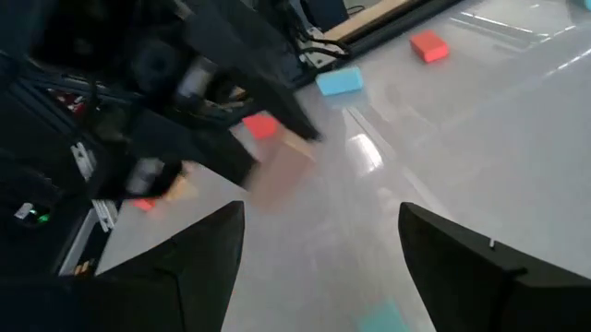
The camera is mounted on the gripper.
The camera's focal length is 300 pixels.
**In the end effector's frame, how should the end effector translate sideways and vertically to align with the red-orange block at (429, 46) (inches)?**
6.7 inches right, then 2.5 inches up

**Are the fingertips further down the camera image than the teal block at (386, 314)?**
no

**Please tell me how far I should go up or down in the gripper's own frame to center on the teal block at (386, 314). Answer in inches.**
4.6 inches down

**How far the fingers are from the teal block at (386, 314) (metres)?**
0.144 metres

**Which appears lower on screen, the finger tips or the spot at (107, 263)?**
the spot at (107, 263)

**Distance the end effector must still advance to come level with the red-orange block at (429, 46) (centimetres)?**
33.2 centimetres

